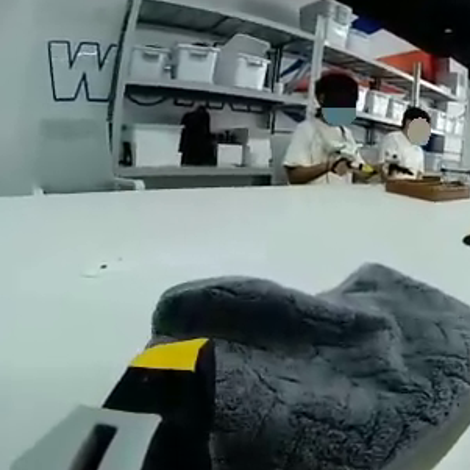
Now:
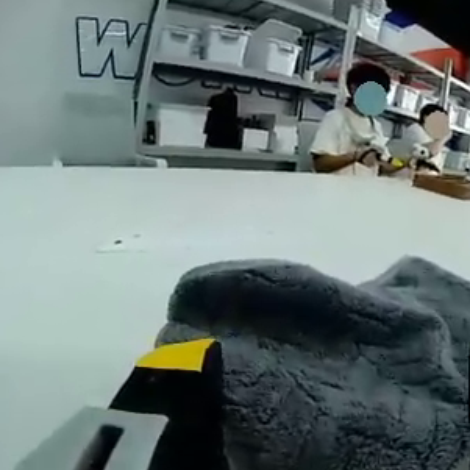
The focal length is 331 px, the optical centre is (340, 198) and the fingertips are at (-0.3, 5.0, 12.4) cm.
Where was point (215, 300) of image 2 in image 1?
[189, 314]
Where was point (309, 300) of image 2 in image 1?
[269, 309]
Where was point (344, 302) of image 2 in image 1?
[300, 309]
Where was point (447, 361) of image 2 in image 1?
[395, 356]
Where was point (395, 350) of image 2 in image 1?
[349, 349]
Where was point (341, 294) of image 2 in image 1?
[297, 303]
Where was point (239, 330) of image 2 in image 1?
[212, 337]
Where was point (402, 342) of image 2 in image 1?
[354, 342]
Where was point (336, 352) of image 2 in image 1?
[296, 352]
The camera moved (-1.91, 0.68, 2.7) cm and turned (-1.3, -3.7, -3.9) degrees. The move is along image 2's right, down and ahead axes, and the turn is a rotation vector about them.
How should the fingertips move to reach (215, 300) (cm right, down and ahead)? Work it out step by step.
Match in image 1: (189, 314)
Lens distortion: too large to triangulate
Depth by eye: about 15.8 cm
Right of the camera: about -6.5 cm
Down from the camera: about 5.3 cm
Offset = (right, down, depth) - fingertips = (-6.5, 5.3, 15.8) - (-0.3, 5.0, 12.4) = (-6.2, 0.3, 3.4) cm
Between the fingers? no
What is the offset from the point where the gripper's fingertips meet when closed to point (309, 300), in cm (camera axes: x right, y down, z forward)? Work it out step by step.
Match in image 1: (269, 309)
Lens distortion: too large to triangulate
Depth by eye: about 17.0 cm
Right of the camera: about -1.6 cm
Down from the camera: about 5.4 cm
Offset = (right, down, depth) - fingertips = (-1.6, 5.4, 17.0) - (-0.3, 5.0, 12.4) = (-1.3, 0.4, 4.6) cm
Between the fingers? no
